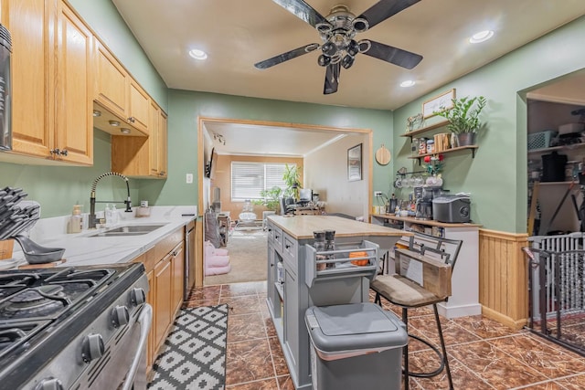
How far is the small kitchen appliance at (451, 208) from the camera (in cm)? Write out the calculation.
Edge pixels: (432, 208), (470, 208)
Real span ≈ 39.4 cm
Span in pixels = 470 − 432 = 38 px
Focal length ≈ 250 px
Distance from the camera = focal length × real span ÷ span in pixels = 250 × 39.4 ÷ 38 = 259.2 cm
